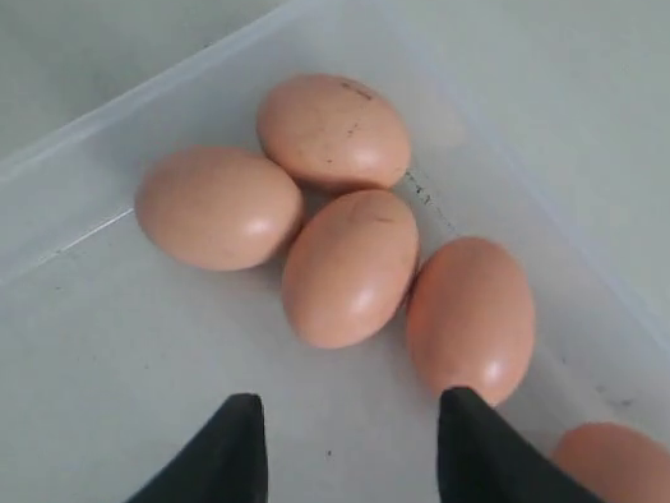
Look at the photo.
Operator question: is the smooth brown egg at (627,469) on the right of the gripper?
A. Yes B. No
A
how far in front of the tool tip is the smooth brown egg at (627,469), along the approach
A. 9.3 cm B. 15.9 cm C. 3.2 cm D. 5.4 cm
D
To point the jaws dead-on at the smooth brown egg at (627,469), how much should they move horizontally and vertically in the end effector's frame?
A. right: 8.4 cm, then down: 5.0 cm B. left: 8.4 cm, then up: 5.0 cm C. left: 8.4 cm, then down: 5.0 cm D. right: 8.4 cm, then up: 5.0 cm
A
